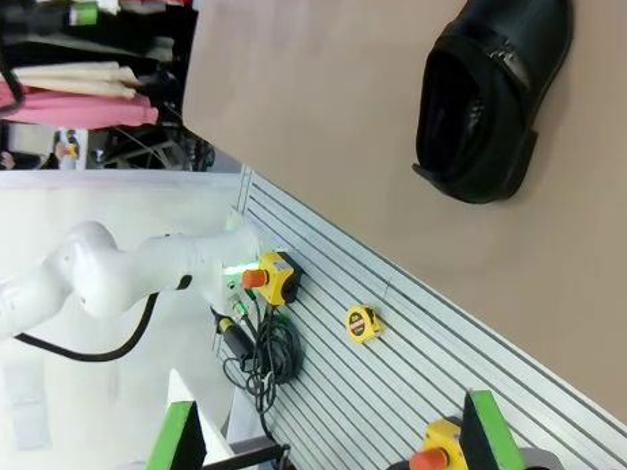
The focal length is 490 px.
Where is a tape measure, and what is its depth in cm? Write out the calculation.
Location: (364, 324)
Edge pixels: (353, 308), (370, 337)
Size in pixels = √((370 - 353)² + (337 - 308)²) = 34 px
True size ≈ 5.6 cm
Depth = focal length · true size / size in pixels = 490 · 5.6 / 34 = 80.7 cm
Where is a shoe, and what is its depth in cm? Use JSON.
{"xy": [496, 58], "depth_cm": 33.7}
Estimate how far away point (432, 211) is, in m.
0.502
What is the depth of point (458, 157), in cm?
36.9
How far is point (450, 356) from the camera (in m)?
0.665
